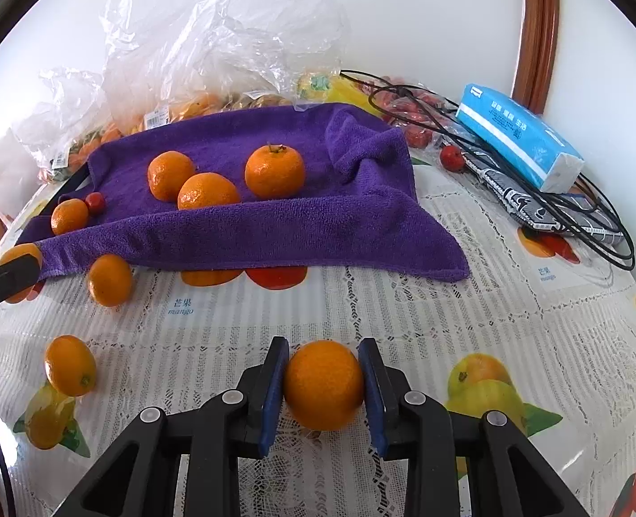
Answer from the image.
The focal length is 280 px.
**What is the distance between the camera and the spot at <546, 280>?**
14.8 cm

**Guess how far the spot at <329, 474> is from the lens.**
8.5 cm

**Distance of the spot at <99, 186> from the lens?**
24.7 cm

